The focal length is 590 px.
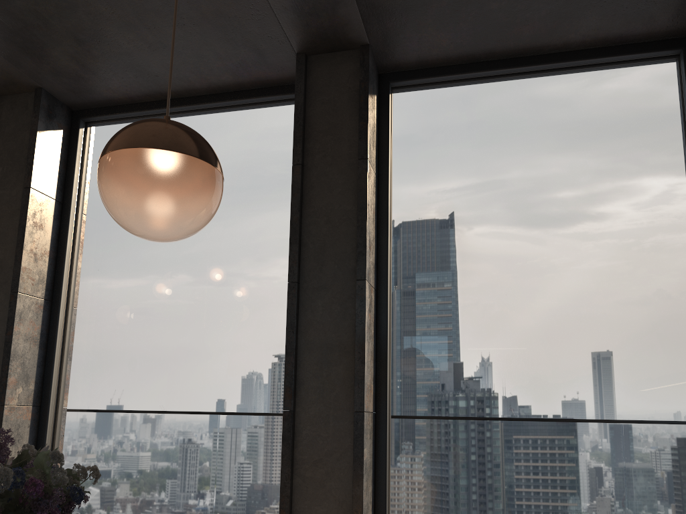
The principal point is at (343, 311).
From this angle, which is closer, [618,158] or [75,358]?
[618,158]

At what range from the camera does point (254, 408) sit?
10.0 feet

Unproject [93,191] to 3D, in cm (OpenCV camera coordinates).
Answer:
(-149, -72, 354)

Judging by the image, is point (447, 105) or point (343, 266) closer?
point (343, 266)

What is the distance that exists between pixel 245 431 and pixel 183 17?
203cm

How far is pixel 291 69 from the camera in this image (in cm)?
317

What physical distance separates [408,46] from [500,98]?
0.53 meters

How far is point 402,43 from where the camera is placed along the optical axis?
9.60 feet

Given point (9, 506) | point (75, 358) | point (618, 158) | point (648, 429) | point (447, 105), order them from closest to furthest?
point (9, 506)
point (648, 429)
point (618, 158)
point (447, 105)
point (75, 358)

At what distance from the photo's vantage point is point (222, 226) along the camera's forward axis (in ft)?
10.8

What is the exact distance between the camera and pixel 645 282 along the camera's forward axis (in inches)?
107

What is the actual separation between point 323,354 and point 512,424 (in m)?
0.94

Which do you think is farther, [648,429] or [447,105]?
[447,105]

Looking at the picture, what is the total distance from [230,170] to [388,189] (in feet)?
3.05

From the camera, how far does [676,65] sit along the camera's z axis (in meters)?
2.85

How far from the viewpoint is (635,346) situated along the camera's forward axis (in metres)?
2.68

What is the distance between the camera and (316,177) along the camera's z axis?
291cm

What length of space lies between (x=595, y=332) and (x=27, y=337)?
2.94m

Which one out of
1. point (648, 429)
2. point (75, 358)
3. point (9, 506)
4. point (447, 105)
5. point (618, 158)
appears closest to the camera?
point (9, 506)

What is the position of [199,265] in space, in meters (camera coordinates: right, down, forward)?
(-0.80, -0.25, 3.28)

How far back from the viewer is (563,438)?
106 inches

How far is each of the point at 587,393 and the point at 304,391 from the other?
4.24 feet

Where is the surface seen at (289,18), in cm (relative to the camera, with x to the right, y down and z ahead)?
(-25, -137, 276)
